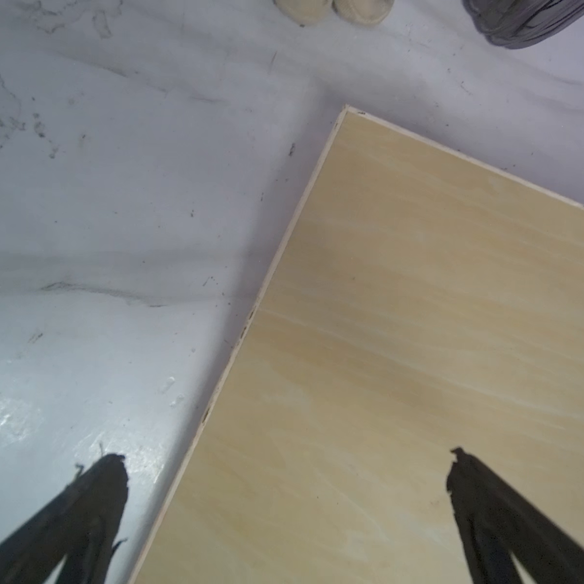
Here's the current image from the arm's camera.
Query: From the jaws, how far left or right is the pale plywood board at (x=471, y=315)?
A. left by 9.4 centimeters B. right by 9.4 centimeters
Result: B. right by 9.4 centimeters
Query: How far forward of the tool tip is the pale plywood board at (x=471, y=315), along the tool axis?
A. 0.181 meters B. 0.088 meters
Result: B. 0.088 meters
